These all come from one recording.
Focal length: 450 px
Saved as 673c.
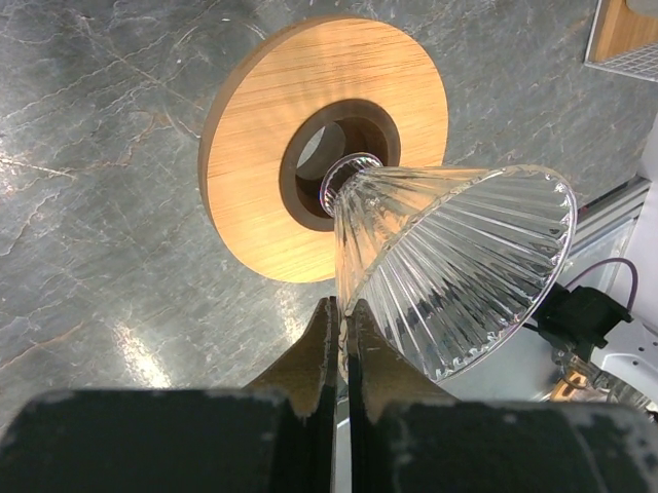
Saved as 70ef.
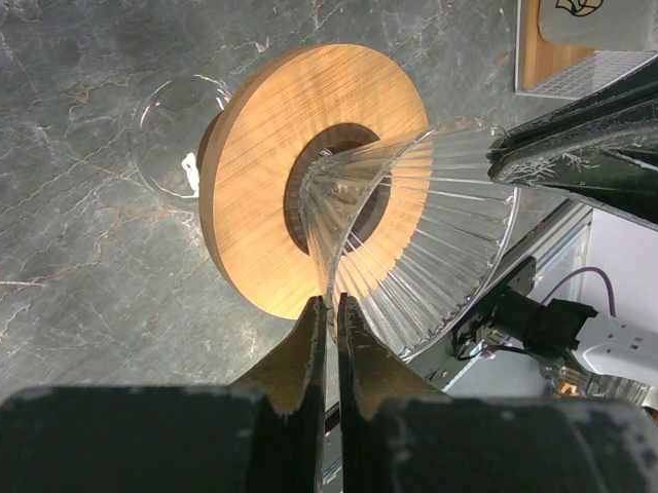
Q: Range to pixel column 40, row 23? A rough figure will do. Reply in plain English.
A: The camera is separated from pixel column 40, row 23 by 223 mm.
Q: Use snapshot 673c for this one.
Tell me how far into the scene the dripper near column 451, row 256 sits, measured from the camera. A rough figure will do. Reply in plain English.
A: The distance between the lens and the dripper near column 451, row 256 is 180 mm.
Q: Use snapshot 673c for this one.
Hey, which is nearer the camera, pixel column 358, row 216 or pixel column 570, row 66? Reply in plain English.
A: Out of pixel column 358, row 216 and pixel column 570, row 66, closest to the camera is pixel column 358, row 216.
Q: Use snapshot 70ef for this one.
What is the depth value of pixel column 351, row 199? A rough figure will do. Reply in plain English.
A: Seen from the camera, pixel column 351, row 199 lies at a depth of 137 mm.
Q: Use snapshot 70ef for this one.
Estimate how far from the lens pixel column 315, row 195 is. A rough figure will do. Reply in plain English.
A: The camera sees pixel column 315, row 195 at a depth of 166 mm.
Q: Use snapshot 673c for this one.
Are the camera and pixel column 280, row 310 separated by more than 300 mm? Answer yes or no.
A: yes
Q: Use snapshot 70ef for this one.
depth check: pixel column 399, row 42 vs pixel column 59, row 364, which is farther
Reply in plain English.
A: Depth comparison of pixel column 399, row 42 and pixel column 59, row 364: the farther is pixel column 399, row 42.
